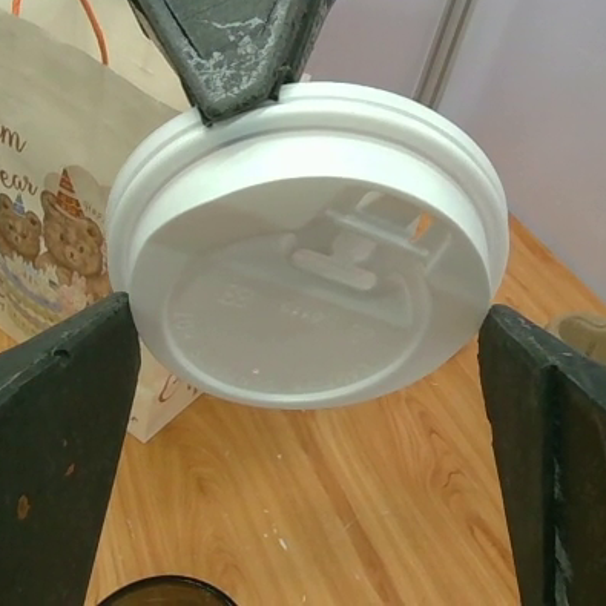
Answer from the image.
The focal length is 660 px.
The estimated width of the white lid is 78 mm.
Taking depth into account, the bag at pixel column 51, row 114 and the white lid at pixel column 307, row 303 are 316 mm apart.
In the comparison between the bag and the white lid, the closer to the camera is the white lid.
